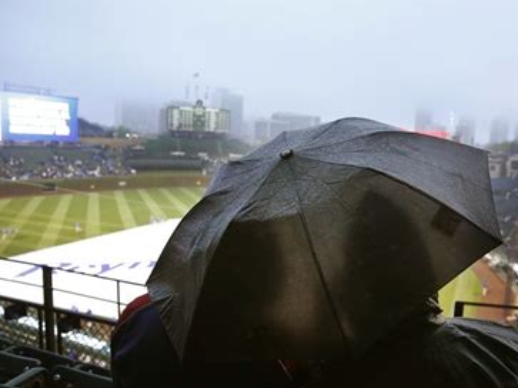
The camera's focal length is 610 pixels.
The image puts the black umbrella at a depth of 150 cm.
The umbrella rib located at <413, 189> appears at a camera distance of 155 cm.
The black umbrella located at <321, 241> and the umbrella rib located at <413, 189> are 27 cm apart.
